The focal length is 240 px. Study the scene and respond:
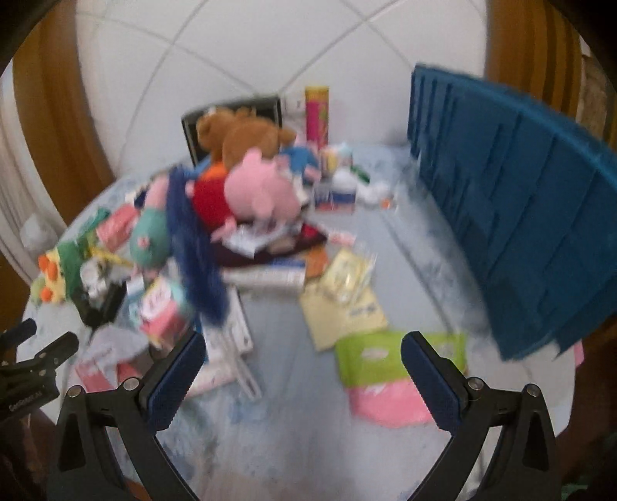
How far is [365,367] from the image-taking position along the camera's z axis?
0.762 feet

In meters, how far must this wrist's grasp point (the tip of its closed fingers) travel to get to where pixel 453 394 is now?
0.086

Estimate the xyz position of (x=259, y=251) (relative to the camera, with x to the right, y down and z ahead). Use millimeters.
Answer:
(-57, -16, 306)

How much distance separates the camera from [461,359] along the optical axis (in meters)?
0.218

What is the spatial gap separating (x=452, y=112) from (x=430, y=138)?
3.93 inches

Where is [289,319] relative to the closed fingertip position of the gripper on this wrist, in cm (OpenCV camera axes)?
(-2.1, 3.8, 18.2)

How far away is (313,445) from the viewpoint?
0.669ft

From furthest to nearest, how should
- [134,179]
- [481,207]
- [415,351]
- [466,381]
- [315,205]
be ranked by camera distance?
[134,179]
[315,205]
[481,207]
[415,351]
[466,381]

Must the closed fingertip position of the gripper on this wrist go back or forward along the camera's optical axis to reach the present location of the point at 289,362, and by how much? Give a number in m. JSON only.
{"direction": "forward", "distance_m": 0.142}

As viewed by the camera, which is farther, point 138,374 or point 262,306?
point 262,306

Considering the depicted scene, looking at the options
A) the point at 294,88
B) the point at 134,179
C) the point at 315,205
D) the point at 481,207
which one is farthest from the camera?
the point at 134,179

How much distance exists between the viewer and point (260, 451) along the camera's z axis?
0.652 ft

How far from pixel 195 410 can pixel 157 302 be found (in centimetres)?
14.5

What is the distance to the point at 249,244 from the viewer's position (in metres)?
0.300

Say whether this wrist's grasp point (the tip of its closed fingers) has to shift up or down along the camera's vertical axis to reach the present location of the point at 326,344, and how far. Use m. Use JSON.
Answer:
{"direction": "down", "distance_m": 0.061}

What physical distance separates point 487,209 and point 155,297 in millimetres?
450

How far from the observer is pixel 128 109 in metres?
0.558

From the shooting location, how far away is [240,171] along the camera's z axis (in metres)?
0.302

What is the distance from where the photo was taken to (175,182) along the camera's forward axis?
357 millimetres

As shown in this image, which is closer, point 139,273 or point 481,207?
point 481,207

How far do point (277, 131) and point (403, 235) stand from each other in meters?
0.301

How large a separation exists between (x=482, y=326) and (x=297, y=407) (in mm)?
286

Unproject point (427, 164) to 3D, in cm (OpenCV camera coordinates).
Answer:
(26.6, -21.3, 43.1)

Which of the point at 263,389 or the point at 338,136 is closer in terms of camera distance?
the point at 263,389

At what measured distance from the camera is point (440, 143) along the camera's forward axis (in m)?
0.328

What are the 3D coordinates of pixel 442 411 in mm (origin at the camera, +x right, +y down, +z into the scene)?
(50, 54, 63)

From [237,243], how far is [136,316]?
17.3cm
